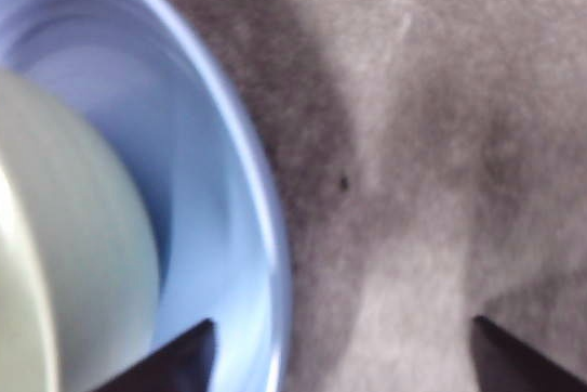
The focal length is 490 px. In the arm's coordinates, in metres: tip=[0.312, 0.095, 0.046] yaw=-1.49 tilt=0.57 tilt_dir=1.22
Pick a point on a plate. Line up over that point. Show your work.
Plate: at (79, 25)
Going straight down, the gripper lands at: (377, 312)
Error right in the image ≈ -0.109 m
Error up in the image ≈ 0.086 m
Image right, in the arm's axes = (cos(yaw), sin(yaw)) = (cos(-1.49), sin(-1.49)) = (0.081, -0.997)
Image up, in the arm's axes = (-sin(yaw), cos(yaw)) = (0.997, 0.081)
Move = error right * image right + error up * image up = -0.109 * (0.081, -0.997) + 0.086 * (0.997, 0.081) = (0.077, 0.116) m
New position = tip + move = (0.312, 0.095) + (0.077, 0.116) = (0.389, 0.211) m
Distance to move = sqrt(0.077^2 + 0.116^2) = 0.139 m
Lined up before moving (within 0.02 m)? 0.139 >= 0.02, so no
